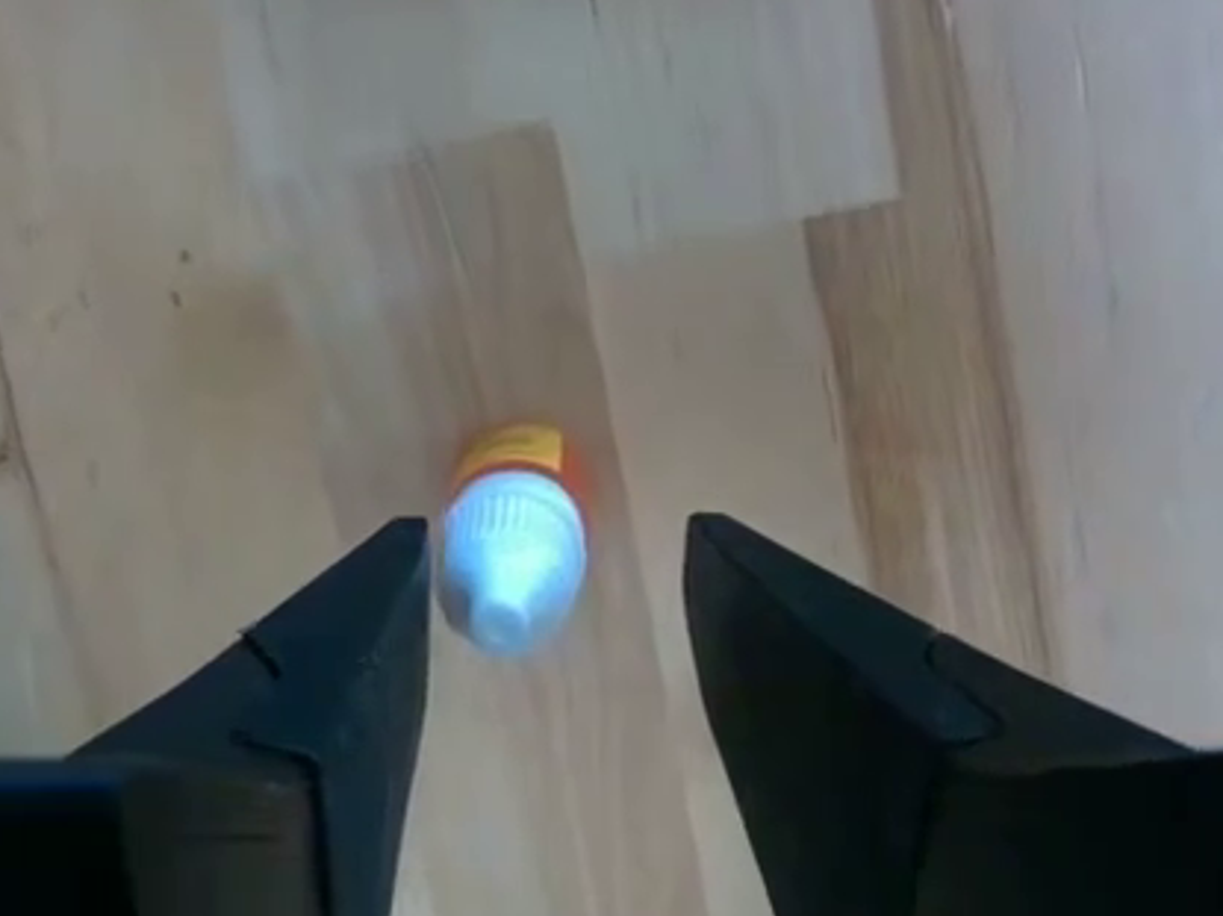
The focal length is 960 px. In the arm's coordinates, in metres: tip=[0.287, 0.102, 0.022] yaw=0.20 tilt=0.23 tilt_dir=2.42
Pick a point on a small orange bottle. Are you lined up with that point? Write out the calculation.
Small orange bottle: at (511, 543)
Where the gripper would land: (578, 565)
Error right in the picture ≈ -0.007 m
Error up in the picture ≈ 0.004 m
Picture right, in the arm's axes = (cos(yaw), sin(yaw)) = (cos(0.20), sin(0.20)) = (0.980, 0.199)
Picture up, in the arm's axes = (-sin(yaw), cos(yaw)) = (-0.199, 0.980)
Move = error right · picture right + error up · picture up = -0.007 · (0.980, 0.199) + 0.004 · (-0.199, 0.980) = (-0.008, 0.003) m
Goal = tip + move = (0.287, 0.102) + (-0.008, 0.003) = (0.279, 0.105) m
Length of the move = √((-0.008)² + 0.003²) = 0.009 m
Lined up (within 0.02 m)? 0.009 < 0.02, so yes
